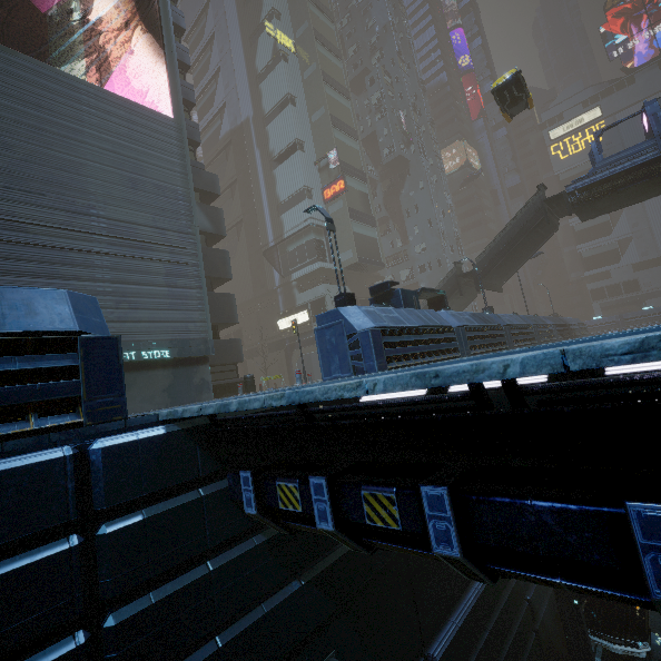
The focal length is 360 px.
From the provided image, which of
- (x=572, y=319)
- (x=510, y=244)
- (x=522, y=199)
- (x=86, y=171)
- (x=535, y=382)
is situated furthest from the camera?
(x=522, y=199)

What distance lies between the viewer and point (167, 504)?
15.0ft

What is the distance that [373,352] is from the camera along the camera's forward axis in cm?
937

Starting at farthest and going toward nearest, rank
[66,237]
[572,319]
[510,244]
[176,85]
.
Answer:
[572,319] → [510,244] → [176,85] → [66,237]

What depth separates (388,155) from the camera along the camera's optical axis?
52.8 meters

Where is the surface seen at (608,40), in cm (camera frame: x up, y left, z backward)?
(5909, -5641, -7310)

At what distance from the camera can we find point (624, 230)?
2838 inches

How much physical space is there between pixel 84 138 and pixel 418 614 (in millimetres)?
20908

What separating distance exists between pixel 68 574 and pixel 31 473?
1129mm

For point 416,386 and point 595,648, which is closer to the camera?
point 416,386

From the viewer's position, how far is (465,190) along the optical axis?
2976 inches

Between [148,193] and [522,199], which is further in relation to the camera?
[522,199]

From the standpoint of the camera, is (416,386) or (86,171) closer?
(416,386)

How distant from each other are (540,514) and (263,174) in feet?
159

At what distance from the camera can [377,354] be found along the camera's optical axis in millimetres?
9467

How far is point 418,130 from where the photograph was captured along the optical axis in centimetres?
5535

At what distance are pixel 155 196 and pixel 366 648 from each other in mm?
18821

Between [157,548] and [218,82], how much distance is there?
206 ft

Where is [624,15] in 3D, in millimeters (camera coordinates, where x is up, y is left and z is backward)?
(62518, -58152, -71092)

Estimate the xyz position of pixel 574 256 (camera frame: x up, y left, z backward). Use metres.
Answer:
(16.52, -54.02, -80.07)

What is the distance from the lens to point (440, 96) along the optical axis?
7887 centimetres

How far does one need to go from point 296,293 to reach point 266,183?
1515 centimetres

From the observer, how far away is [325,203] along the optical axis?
137 ft
